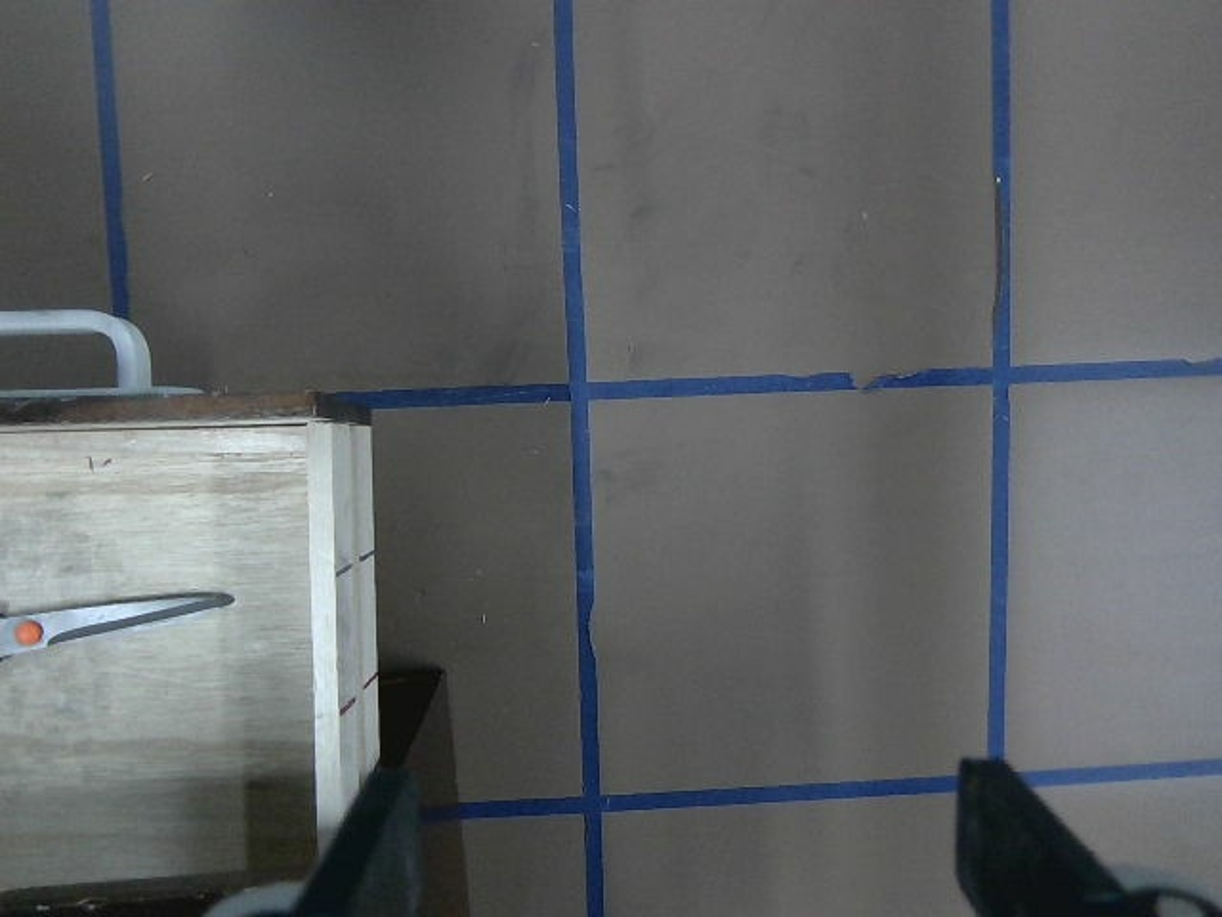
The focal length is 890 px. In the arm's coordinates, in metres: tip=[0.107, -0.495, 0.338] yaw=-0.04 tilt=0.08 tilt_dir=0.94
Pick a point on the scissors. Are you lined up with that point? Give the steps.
Scissors: pixel (23, 631)
Where the gripper would land: (615, 543)
Offset right in the picture ≈ -0.249 m
Offset up in the picture ≈ -0.013 m
Picture right, in the arm's axes = (cos(yaw), sin(yaw)) = (cos(-0.04), sin(-0.04)) = (0.999, -0.040)
Picture up, in the arm's axes = (-sin(yaw), cos(yaw)) = (0.040, 0.999)
Move = offset right × picture right + offset up × picture up = -0.249 × (0.999, -0.040) + (-0.013) × (0.040, 0.999) = (-0.249, -0.003) m
New position = tip + move = (0.107, -0.495) + (-0.249, -0.003) = (-0.142, -0.498) m
Distance to move = √((-0.249)² + (-0.003)²) = 0.249 m
Lined up (within 0.02 m)? 0.249 ≥ 0.02, so no
